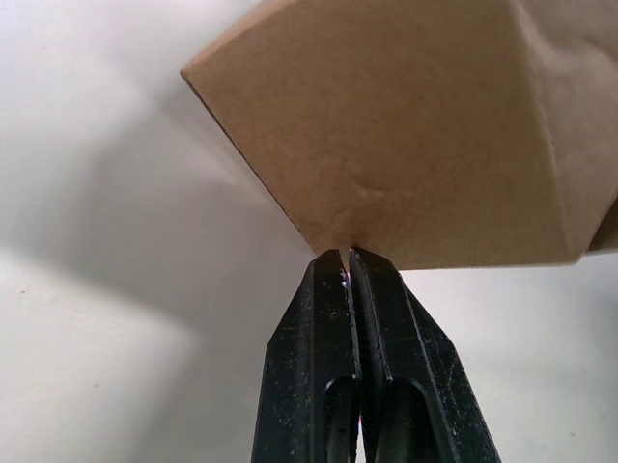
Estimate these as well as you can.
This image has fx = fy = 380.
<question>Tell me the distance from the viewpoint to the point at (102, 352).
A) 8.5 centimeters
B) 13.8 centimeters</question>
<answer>A) 8.5 centimeters</answer>
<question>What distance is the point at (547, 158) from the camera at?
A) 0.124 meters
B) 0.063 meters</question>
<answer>B) 0.063 meters</answer>
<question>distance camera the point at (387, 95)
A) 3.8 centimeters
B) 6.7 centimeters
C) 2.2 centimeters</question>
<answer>B) 6.7 centimeters</answer>
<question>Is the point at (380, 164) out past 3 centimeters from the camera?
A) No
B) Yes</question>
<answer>B) Yes</answer>
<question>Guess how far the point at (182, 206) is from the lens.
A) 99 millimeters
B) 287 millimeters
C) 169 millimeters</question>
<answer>A) 99 millimeters</answer>
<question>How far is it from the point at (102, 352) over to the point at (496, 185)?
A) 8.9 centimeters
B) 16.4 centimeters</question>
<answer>A) 8.9 centimeters</answer>
